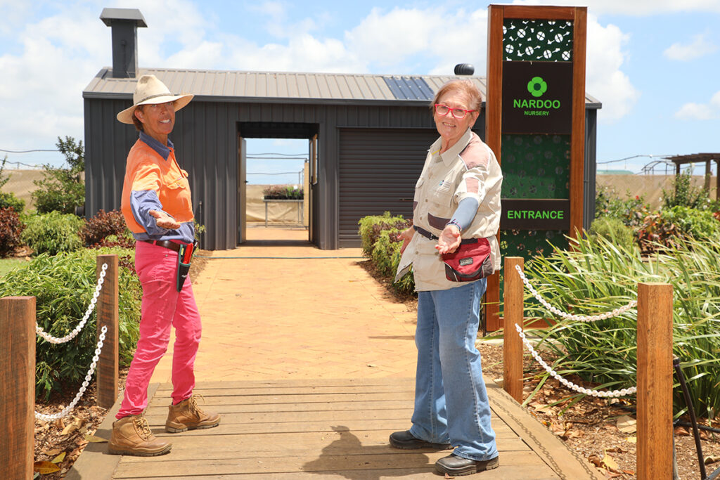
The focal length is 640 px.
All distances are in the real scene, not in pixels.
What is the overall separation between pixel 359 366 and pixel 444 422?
2172 millimetres

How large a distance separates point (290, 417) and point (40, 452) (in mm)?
1620

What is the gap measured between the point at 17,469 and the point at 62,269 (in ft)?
8.91

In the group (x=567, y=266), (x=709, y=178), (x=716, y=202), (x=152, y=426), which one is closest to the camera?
(x=152, y=426)

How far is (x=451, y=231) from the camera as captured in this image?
275 centimetres

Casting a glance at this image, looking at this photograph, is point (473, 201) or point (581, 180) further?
point (581, 180)

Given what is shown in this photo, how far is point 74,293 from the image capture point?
16.1 feet

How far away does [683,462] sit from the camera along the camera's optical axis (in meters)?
3.62

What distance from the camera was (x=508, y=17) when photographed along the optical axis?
635 cm

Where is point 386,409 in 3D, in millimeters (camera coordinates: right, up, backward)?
(166, -1067, -4043)

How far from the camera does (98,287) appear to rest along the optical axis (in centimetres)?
408

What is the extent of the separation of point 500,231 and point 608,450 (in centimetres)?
316

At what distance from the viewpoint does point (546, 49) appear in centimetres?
656

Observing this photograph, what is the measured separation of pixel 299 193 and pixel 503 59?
23.2m

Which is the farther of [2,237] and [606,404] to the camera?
[2,237]

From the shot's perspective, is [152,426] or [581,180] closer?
[152,426]

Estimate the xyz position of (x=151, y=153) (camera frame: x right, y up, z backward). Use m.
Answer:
(-1.10, 0.45, -3.37)

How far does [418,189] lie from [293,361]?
2824mm

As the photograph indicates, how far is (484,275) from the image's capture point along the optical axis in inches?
118

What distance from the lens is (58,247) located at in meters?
12.6

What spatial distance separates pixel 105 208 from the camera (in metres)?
14.8

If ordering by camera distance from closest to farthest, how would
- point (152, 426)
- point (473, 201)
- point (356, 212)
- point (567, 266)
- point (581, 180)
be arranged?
point (473, 201)
point (152, 426)
point (567, 266)
point (581, 180)
point (356, 212)

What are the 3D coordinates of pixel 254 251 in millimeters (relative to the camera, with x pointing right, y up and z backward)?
(-2507, -268, -15312)
